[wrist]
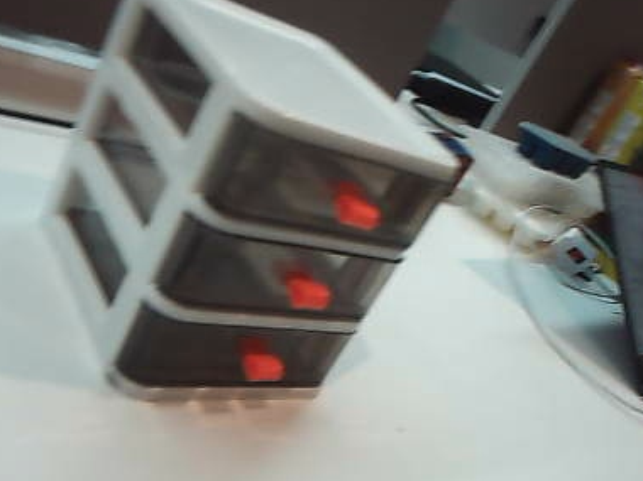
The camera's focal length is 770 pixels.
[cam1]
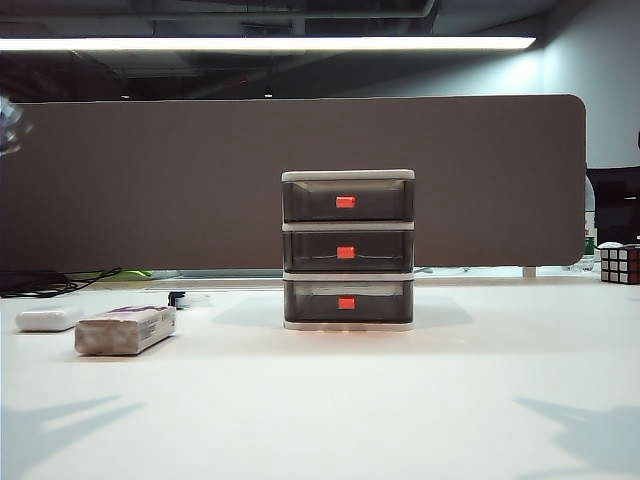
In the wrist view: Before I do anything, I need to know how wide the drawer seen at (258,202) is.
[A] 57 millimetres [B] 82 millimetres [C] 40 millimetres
[C] 40 millimetres
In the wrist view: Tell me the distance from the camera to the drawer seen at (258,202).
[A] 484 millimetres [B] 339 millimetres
[B] 339 millimetres
